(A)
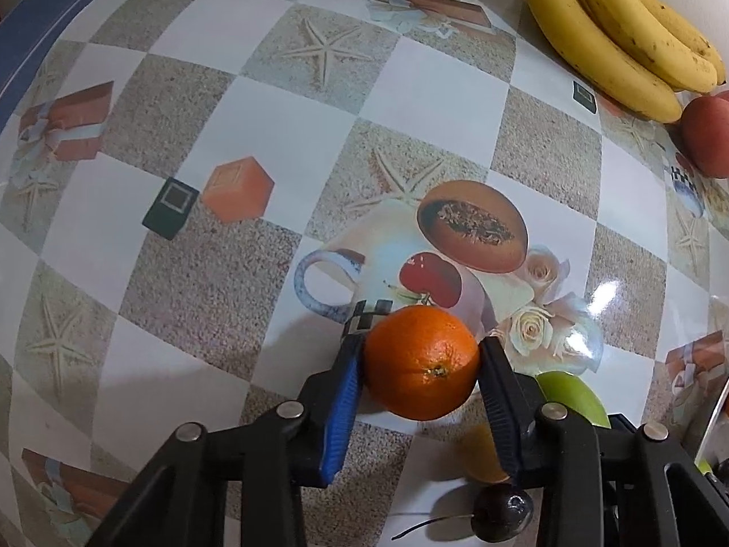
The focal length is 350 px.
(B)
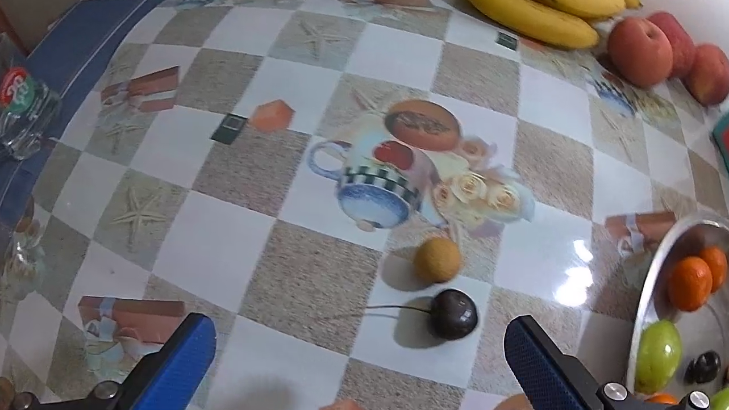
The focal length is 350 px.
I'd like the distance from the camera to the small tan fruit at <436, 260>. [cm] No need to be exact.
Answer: 17 cm
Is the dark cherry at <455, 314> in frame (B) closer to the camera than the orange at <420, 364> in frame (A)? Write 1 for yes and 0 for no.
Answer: 0
